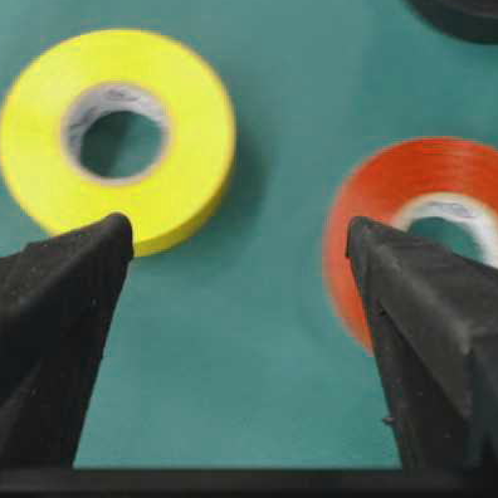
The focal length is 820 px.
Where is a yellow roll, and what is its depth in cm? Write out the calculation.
Position in the image: (101, 73)
Endpoints: (1, 108), (231, 165)
Size in the image = √((231 − 1)² + (165 − 108)²) = 237 px
Actual size ≈ 7.6 cm
Depth = focal length × actual size ÷ size in the image = 820 × 7.6 ÷ 237 = 26.3 cm
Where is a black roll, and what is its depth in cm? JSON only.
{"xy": [481, 6], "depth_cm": 27.6}
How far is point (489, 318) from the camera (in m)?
0.096
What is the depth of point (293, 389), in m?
0.251
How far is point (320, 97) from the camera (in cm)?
28.3
